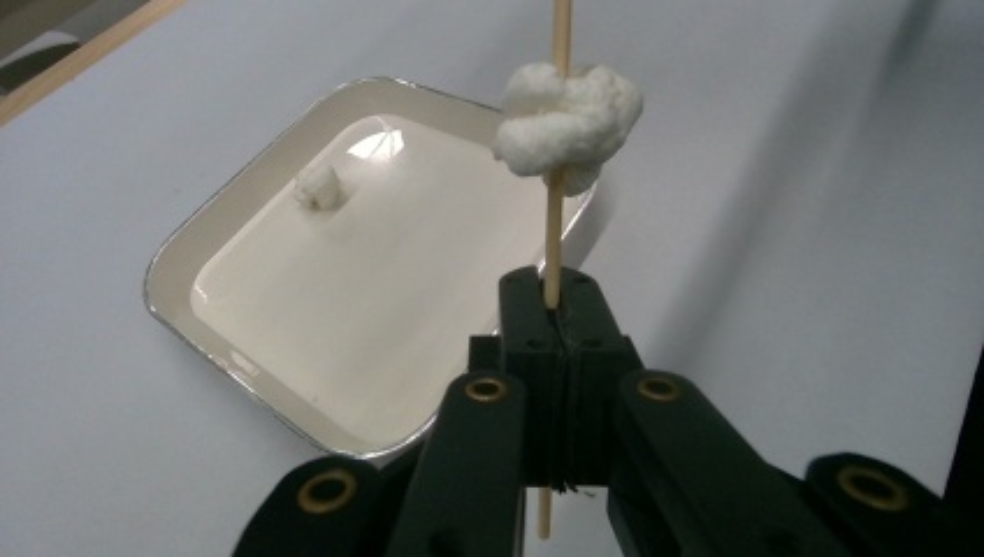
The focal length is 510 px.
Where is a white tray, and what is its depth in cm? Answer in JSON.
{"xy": [333, 302], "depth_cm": 20.4}
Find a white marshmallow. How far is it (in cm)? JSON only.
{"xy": [572, 114], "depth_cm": 8.8}
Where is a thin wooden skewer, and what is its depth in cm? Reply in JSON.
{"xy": [558, 182], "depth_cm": 9.7}
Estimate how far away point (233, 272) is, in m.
0.221
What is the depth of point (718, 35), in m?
0.253
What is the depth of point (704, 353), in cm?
16.8
